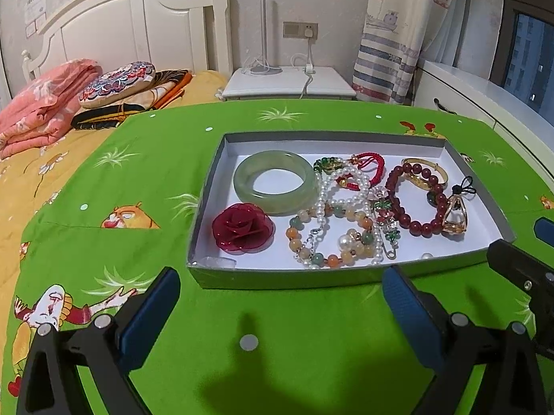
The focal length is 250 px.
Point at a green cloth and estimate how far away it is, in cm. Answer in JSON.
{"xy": [332, 379], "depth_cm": 12.2}
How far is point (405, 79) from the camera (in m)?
0.699
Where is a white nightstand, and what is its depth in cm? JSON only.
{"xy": [245, 86], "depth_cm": 91.6}
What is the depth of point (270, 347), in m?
0.140
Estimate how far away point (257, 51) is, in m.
1.080
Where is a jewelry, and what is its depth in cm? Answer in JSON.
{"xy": [285, 203], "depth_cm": 21.1}
